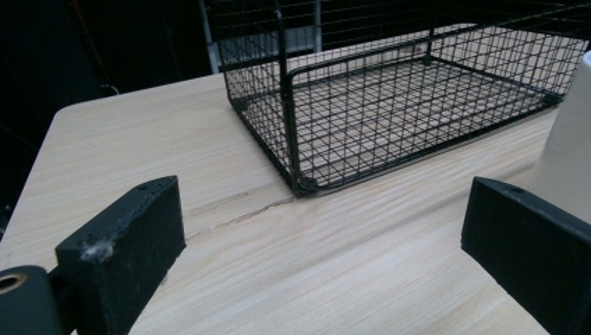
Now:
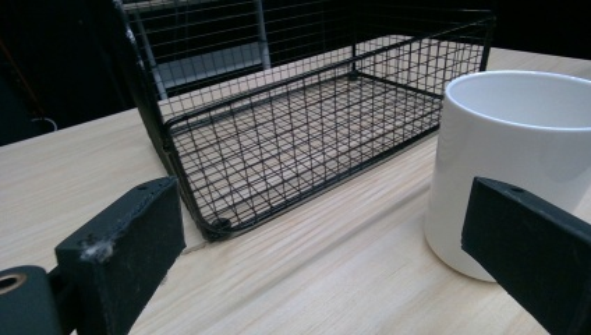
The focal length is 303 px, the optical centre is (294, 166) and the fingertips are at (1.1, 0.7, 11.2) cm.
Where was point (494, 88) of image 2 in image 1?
out of view
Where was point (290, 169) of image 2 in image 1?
[372, 140]
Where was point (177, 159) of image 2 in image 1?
[293, 109]
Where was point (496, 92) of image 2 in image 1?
out of view
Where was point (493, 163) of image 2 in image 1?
out of view
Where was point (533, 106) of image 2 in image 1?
out of view
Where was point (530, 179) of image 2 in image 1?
out of view
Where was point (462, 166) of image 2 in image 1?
out of view
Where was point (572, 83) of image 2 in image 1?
out of view
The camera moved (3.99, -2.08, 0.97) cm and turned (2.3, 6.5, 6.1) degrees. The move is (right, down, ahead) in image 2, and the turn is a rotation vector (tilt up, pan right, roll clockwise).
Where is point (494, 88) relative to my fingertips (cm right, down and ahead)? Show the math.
Match in image 1: out of view, so can't triangulate
Depth ~ 17.1 cm
Right of the camera = (x - centre x) * depth / focal length = (494 - 294) * 17.1 / 303 = 11.3 cm
Down from the camera = (y - centre y) * depth / focal length = (88 - 166) * 17.1 / 303 = -4.4 cm
Offset = (right, down, depth) - fingertips = (11.3, -4.4, 17.1) - (1.1, 0.7, 11.2) = (10.2, -5.1, 5.9) cm
Between the fingers? no
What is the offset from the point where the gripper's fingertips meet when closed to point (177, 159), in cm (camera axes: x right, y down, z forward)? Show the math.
Match in image 1: (293, 109)
Lens distortion: small
With the camera's turn undone = (293, 109) rotated by (-2.3, -6.5, -6.1) degrees = (253, 123)
Disparity in x = 253 - 177 = 76 px
Pixels from centre = 253 - 294 = -41 px
Depth = (focal length * move right - pixels from centre * move ahead) / disparity = (303 * 3.99 - (-41) * 0.97) / 76 = (1208.97 - (-39.77)) / 76 = 1248.74 / 76 = 16.4 cm
Right of the camera = (x - centre x) * depth / focal length = (177 - 294) * 16.4 / 303 = -6.3 cm
Down from the camera = (y - centre y) * depth / focal length = (159 - 166) * 16.4 / 303 = -0.4 cm
Offset = (right, down, depth) - fingertips = (-6.3, -0.4, 16.4) - (1.1, 0.7, 11.2) = (-7.4, -1.1, 5.2) cm
Between the fingers? no
